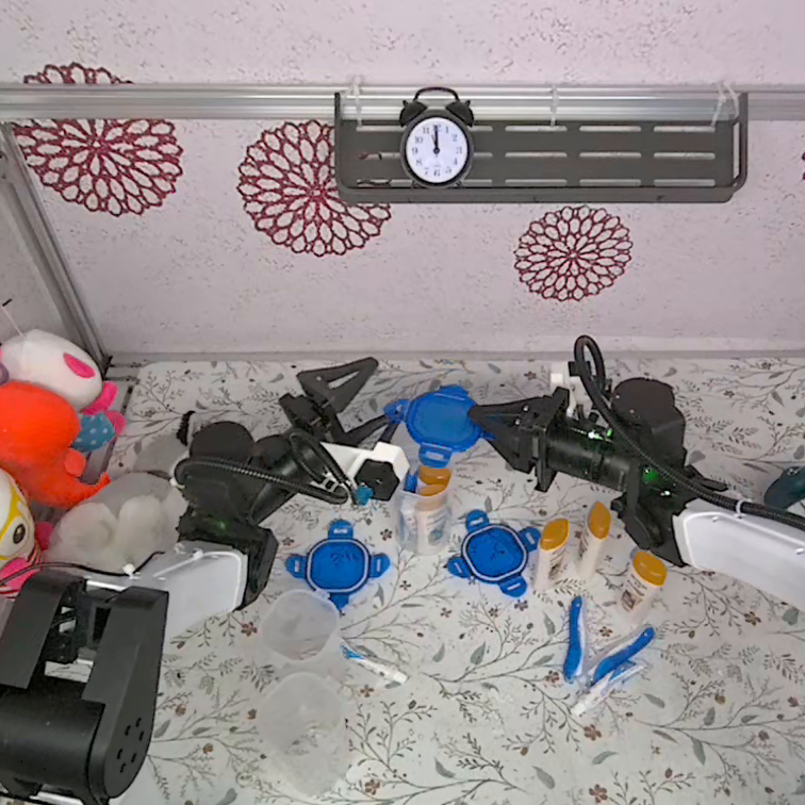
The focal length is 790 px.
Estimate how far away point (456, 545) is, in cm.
102.6
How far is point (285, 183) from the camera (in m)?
1.05
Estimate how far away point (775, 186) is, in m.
1.07
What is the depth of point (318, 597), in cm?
83.3
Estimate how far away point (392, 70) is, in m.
0.93
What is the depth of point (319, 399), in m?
0.75
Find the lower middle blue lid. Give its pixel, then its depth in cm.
(497, 554), 102.0 cm
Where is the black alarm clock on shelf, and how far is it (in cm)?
(438, 124), 91.0 cm
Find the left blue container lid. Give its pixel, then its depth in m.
(341, 565), 1.012 m
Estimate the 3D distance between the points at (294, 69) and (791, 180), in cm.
65.9
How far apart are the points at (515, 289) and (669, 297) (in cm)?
23.8
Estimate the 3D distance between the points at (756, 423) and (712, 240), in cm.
27.4
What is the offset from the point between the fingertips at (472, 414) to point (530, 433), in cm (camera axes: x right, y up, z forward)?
5.4, -2.1, -8.0
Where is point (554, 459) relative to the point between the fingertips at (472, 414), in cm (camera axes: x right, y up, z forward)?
8.0, -4.6, -6.2
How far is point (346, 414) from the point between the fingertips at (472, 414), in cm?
15.3
